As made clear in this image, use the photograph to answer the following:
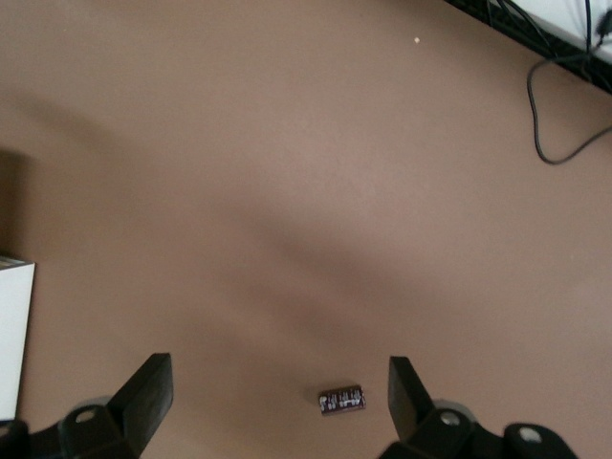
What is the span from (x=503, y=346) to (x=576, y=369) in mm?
102

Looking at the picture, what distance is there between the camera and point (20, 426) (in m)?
0.102

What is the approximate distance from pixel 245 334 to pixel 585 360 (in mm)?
473

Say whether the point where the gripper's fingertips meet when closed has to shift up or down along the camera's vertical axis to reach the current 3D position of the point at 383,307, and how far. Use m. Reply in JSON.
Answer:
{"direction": "down", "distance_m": 0.047}

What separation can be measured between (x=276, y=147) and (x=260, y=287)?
198 mm

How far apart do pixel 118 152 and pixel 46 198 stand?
135 mm

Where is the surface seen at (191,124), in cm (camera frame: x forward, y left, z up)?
(51.7, 16.4, 14.9)

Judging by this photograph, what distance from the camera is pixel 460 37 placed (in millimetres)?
475

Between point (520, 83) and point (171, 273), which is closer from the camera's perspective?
point (520, 83)

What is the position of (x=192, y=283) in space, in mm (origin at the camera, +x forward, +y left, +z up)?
(540, 169, -77)

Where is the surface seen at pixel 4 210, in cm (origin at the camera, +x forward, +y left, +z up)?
(55.6, 46.1, 3.1)

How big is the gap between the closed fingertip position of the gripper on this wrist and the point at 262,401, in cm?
43.4

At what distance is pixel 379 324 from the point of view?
0.521 meters

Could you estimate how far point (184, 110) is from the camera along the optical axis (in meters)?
0.516

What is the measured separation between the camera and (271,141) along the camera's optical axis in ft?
1.672

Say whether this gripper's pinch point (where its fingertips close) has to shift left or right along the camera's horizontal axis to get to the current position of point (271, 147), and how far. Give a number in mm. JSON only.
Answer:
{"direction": "left", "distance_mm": 41}

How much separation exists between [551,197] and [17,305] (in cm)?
76.6

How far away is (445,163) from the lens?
492 mm

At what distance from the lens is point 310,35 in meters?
0.491

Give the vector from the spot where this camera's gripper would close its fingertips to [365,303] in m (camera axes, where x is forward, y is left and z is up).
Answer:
(0.356, -0.091, -0.042)

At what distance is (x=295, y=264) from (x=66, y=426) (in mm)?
425

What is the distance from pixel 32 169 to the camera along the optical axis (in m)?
0.545

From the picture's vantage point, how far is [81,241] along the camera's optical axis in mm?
549

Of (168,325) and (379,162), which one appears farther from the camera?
(168,325)

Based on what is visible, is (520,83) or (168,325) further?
(168,325)
